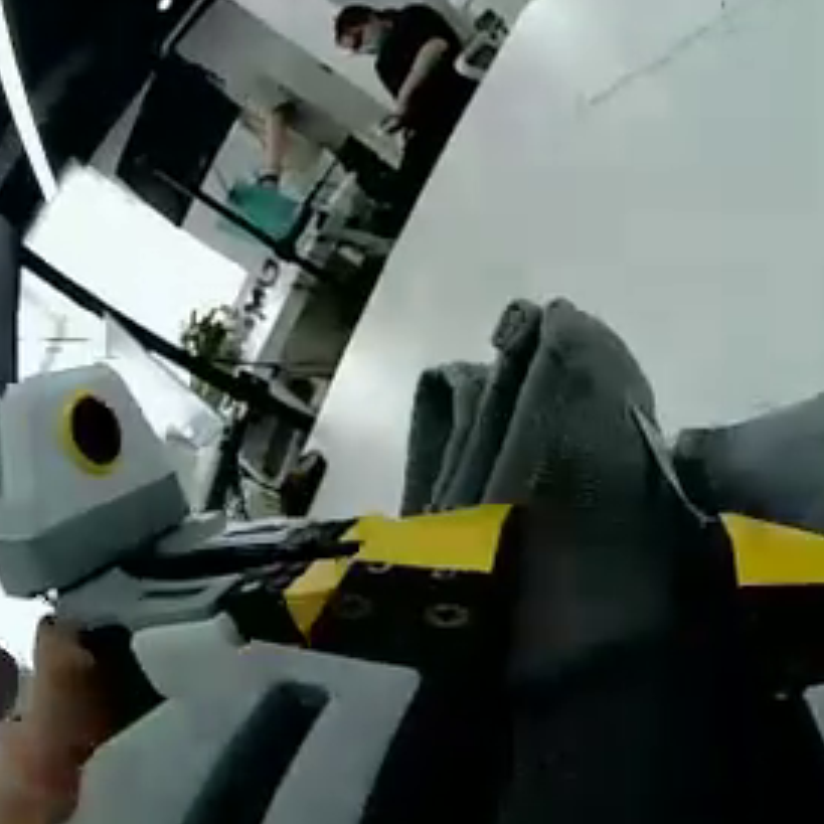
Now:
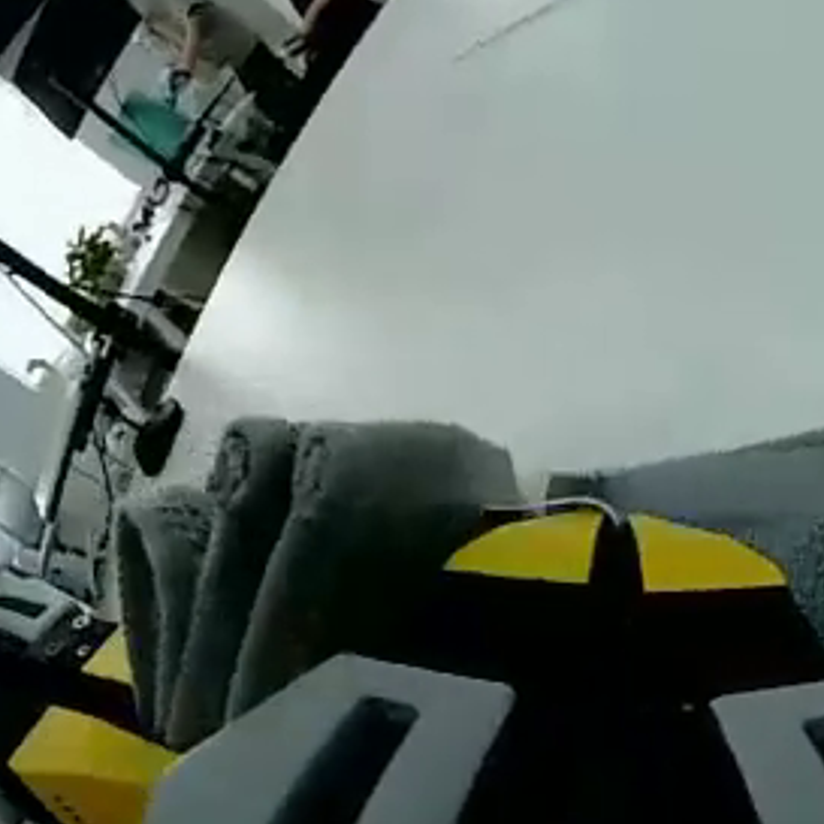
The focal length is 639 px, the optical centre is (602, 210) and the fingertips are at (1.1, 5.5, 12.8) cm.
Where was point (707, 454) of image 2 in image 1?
[795, 404]
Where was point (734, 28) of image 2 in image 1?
[797, 74]
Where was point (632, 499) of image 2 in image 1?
[740, 448]
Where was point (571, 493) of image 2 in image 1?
[695, 444]
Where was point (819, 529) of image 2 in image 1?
out of view
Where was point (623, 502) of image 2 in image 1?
[733, 452]
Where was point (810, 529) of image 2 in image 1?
out of view
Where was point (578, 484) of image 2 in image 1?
[701, 434]
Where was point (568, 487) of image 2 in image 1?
[694, 437]
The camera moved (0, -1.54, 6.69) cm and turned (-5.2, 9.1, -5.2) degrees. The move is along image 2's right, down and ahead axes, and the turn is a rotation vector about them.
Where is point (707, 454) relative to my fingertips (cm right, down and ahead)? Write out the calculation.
Match in image 1: (795, 404)
Lens distortion: significant, but it mostly cancels in the depth
With the camera's turn undone = (795, 404) rotated by (5.2, -9.1, 5.2) degrees = (671, 348)
Parallax in y = 348 - 454 = -106 px
Pixels from centre = 348 - 210 = 138 px
Depth = (focal length · move down - pixels from centre · move ahead) / parallax = (639 · (-1.54) - 138 · 6.69) / (-106) = (-984.06 - 923.22) / (-106) = -1907.28 / (-106) = 18.0 cm
Right of the camera ≈ 3.1 cm
Down from the camera ≈ 7.3 cm
From the fingertips = (right, down, depth) - fingertips = (3.1, 7.3, 18.0) - (1.1, 5.5, 12.8) = (2.0, 1.8, 5.2) cm
Between the fingers? no
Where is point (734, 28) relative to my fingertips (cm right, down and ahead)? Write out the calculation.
Match in image 1: (797, 74)
Lens distortion: too large to triangulate
Estimated depth ≈ 31.5 cm
Right of the camera ≈ 6.8 cm
Down from the camera ≈ -9.4 cm
From the fingertips = (right, down, depth) - fingertips = (6.8, -9.4, 31.5) - (1.1, 5.5, 12.8) = (5.7, -14.9, 18.7) cm
Between the fingers? no
